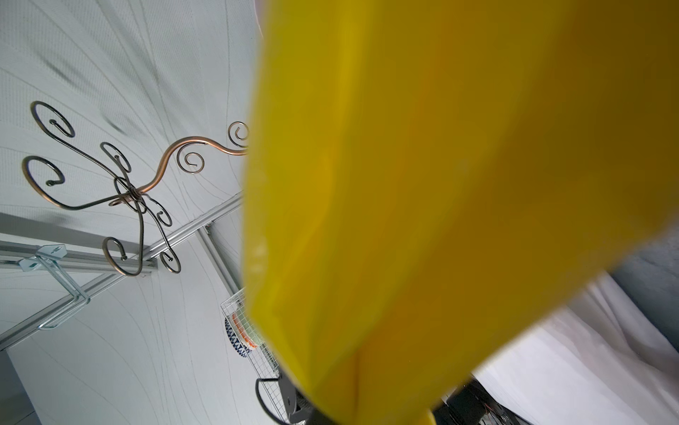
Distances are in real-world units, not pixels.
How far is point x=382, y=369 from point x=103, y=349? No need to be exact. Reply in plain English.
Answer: Around 38 inches, point to point.
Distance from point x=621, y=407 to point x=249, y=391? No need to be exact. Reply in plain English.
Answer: Just about 32 inches.
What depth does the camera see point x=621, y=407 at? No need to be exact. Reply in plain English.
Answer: It's 7 inches away.
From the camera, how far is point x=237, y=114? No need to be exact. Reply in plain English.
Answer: Estimated at 22 inches.
